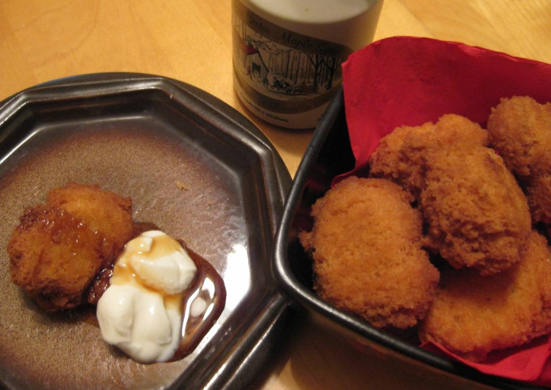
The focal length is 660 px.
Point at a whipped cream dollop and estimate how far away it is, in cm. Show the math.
Position in the image: (147, 297)
Opposite edges: (134, 359), (160, 232)
Size in pixels = √((160 - 134)² + (359 - 232)²) = 130 px
Actual size ≈ 6.0 cm
Distance from the camera = focal length · actual size / size in pixels = 660 · 6.0 / 130 = 30.5 cm
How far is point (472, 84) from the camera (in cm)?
29.3
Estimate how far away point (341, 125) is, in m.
0.286
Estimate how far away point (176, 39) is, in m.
0.406
